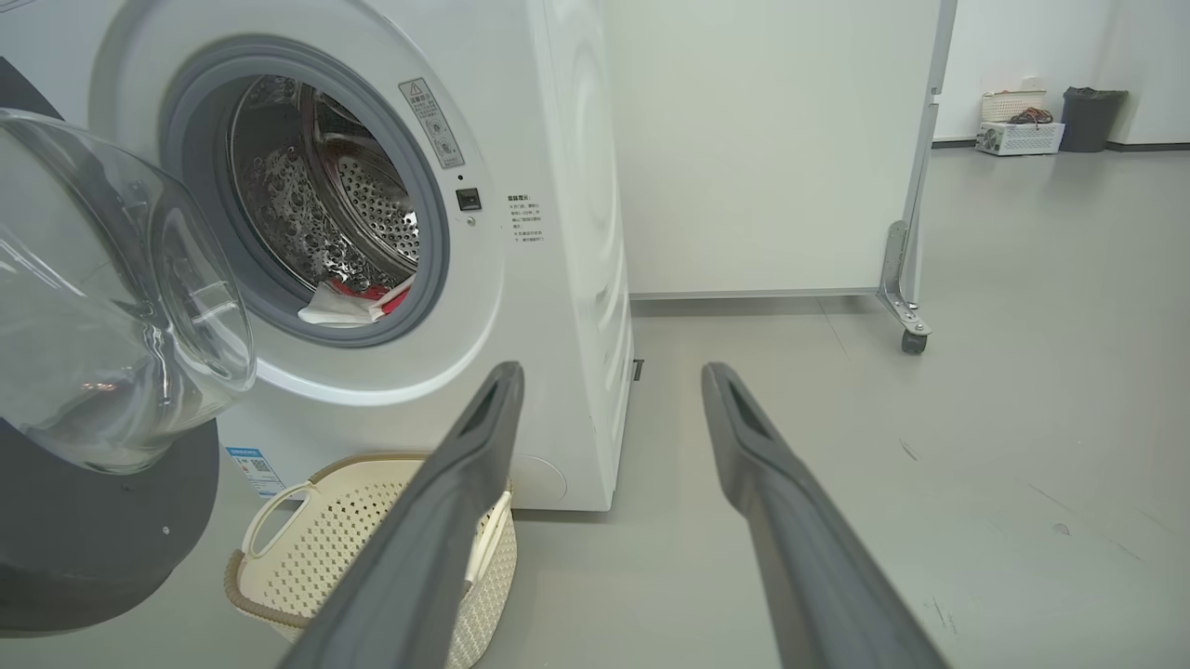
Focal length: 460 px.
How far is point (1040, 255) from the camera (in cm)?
130.0
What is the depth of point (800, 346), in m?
1.042
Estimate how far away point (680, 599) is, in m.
0.574
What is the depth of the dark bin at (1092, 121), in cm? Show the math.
Real size ≈ 28.1 cm
Opposite edges: (1090, 152), (1096, 90)
Size in pixels = sqrt((1096 - 1090)^2 + (152 - 90)^2) = 62 px
Depth = focal length * real size / size in pixels = 460 * 28.1 / 62 = 208.5 cm
